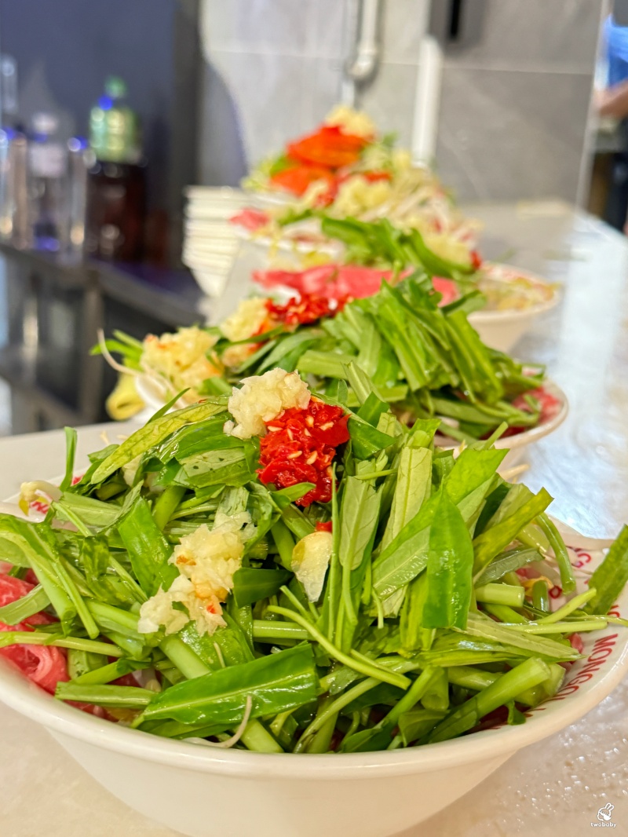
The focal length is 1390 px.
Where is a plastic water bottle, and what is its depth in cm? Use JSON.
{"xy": [47, 183], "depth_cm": 190.3}
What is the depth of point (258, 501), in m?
0.501
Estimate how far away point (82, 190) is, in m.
1.825
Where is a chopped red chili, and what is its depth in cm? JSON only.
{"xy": [303, 448], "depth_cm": 50.0}
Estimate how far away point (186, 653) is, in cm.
48.0
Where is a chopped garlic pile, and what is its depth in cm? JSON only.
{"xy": [200, 578], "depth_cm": 47.9}
